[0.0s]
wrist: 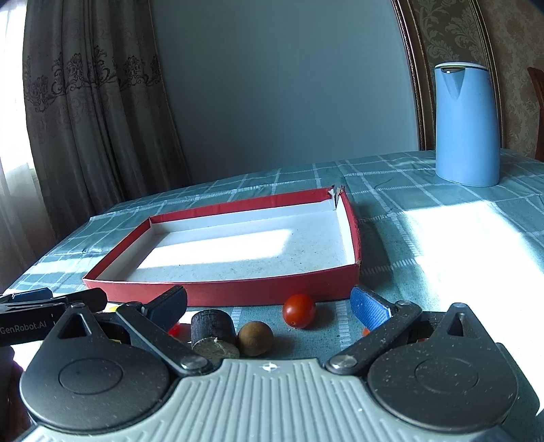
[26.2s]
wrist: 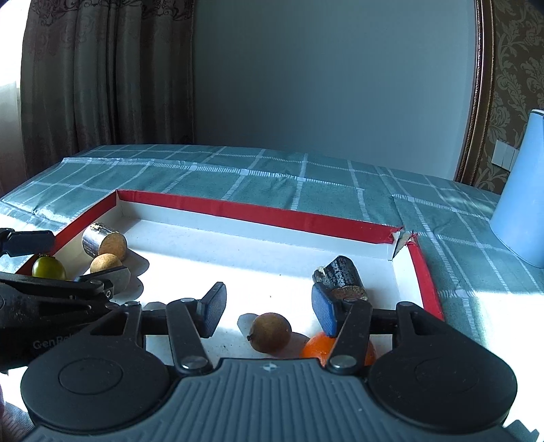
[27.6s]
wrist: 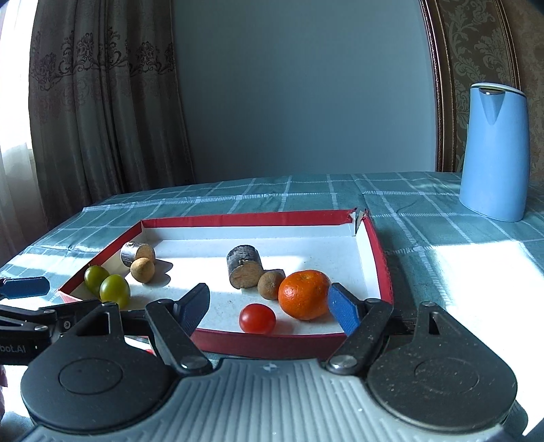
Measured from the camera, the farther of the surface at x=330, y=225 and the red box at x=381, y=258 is the surface at x=330, y=225.
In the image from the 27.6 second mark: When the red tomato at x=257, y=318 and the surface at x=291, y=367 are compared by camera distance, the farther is the red tomato at x=257, y=318.
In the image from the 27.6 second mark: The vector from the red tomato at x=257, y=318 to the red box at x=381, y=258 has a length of 12 centimeters.
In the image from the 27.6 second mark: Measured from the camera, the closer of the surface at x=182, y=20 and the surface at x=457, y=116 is the surface at x=457, y=116.
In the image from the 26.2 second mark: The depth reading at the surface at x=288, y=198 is 34 centimeters.
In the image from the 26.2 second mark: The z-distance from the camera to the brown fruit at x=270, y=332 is 14 centimeters.
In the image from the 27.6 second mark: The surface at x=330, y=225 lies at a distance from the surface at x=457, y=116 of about 82 centimeters.
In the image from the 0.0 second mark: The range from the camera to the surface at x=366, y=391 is 5 centimeters.
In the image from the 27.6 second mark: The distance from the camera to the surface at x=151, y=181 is 116 centimeters.
